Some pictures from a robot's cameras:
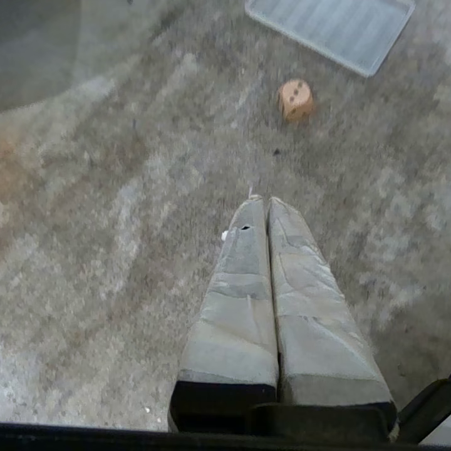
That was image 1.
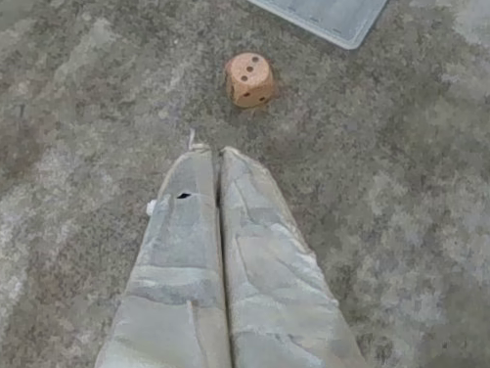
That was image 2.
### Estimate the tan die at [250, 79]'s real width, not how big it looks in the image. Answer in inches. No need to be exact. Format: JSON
{"estimate_in": 2}

